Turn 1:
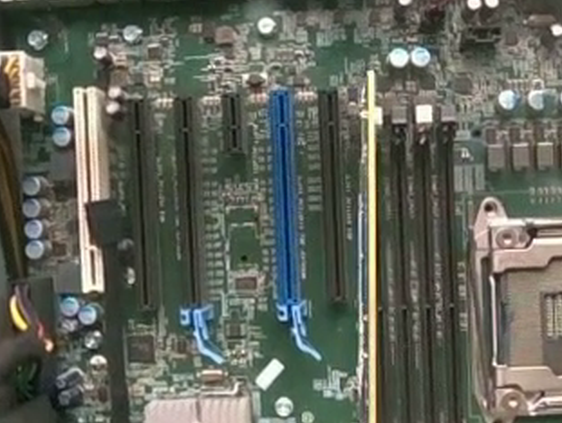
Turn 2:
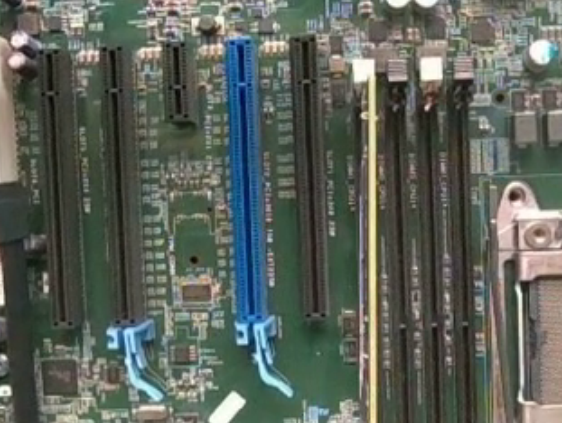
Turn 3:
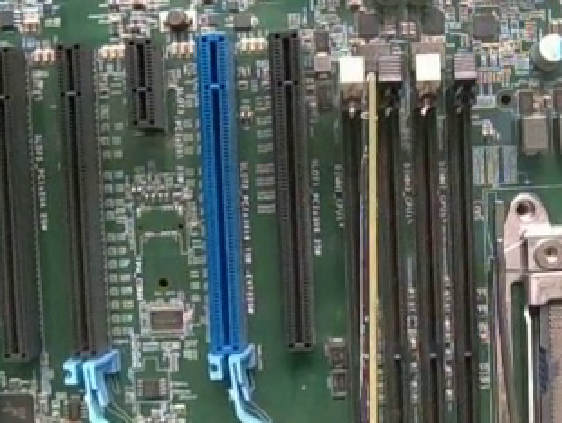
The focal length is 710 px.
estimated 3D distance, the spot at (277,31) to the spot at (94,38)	55 millimeters.
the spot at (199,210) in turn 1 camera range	307 millimeters.
